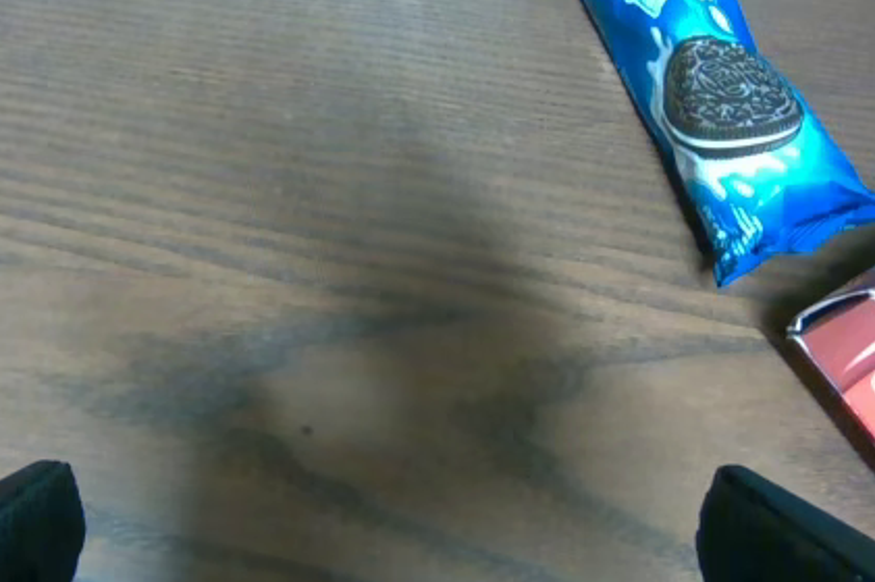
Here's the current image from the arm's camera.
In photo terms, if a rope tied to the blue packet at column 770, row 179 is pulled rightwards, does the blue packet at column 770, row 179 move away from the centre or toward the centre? away from the centre
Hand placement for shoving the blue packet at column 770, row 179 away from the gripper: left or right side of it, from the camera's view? left
